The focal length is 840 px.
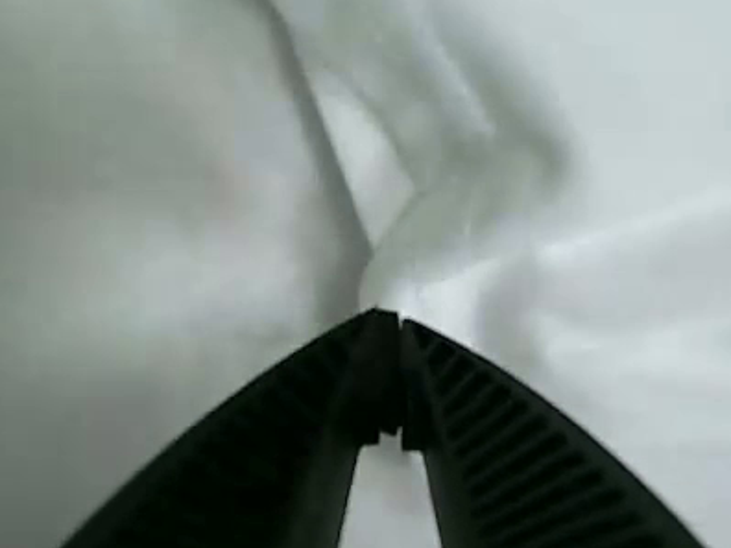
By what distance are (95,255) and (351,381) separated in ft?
0.214

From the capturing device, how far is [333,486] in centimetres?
10.9

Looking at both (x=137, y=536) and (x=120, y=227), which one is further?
(x=120, y=227)

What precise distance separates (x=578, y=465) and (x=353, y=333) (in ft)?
0.137

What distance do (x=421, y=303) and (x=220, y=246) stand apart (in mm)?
40

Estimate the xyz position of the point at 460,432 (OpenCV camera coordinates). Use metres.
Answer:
(0.012, 0.020, 0.107)

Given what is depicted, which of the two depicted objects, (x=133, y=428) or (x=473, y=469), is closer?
(x=473, y=469)

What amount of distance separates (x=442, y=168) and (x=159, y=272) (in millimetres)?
56

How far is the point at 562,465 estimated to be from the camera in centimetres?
9.8

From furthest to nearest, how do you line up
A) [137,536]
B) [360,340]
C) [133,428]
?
[133,428] > [360,340] > [137,536]

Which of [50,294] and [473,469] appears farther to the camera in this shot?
[50,294]

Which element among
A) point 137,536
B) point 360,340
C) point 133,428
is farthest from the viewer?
point 133,428

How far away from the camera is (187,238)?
0.522 feet

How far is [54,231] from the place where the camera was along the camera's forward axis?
0.154 metres

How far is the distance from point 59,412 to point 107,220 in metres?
0.042

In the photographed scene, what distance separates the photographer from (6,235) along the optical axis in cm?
15.3

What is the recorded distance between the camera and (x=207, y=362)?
16.9cm

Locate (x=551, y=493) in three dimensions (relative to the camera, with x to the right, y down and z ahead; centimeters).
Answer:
(2.1, 2.4, 9.4)

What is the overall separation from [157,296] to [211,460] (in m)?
0.067

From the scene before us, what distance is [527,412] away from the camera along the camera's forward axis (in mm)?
108

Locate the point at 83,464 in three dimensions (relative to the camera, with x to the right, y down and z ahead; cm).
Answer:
(-5.7, 3.8, 18.0)

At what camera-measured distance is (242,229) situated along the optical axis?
16.1cm

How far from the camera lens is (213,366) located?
170 mm
